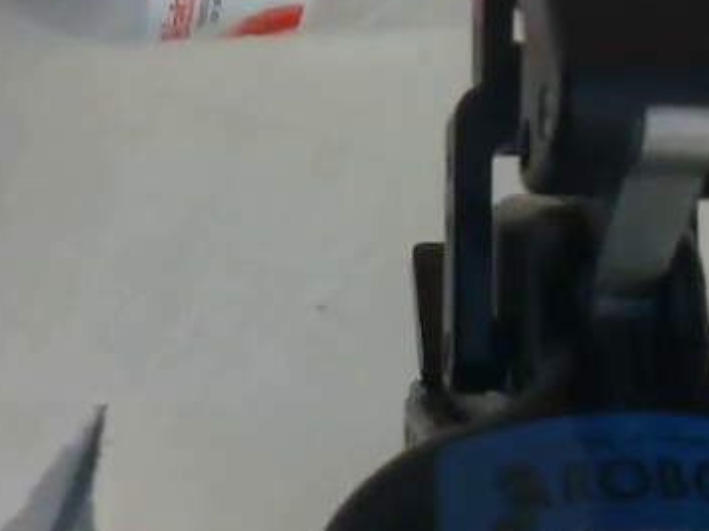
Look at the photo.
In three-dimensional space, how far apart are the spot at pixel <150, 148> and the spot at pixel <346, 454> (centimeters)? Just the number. 22
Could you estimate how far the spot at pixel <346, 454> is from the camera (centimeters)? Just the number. 60
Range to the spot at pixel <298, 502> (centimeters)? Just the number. 61
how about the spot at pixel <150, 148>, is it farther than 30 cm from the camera Yep
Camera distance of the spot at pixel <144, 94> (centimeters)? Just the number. 43
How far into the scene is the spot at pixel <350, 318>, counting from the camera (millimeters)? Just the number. 539
